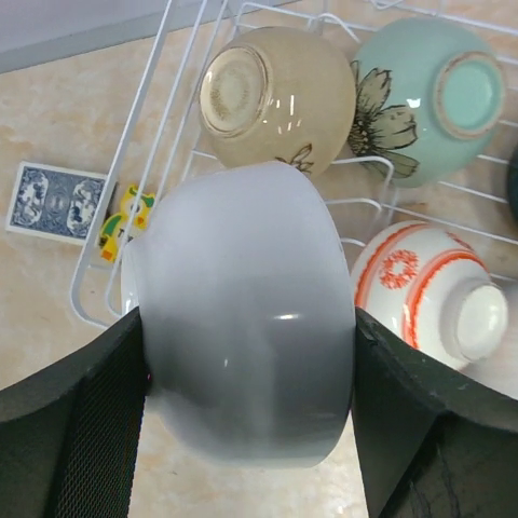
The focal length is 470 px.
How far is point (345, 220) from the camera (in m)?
0.398
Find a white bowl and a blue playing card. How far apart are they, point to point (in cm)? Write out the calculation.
White bowl: at (236, 277), depth ~ 12.1 cm
Blue playing card: at (55, 202), depth ~ 41.0 cm
Difference in the image plane ~ 17.7 cm
Depth difference = 41.0 - 12.1 = 28.9 cm
Straight-line distance = sqrt(difference in the image plane**2 + depth difference**2) = sqrt(17.7**2 + 28.9**2) = 33.9 cm
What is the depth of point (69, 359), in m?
0.100
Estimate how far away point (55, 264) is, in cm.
42.4
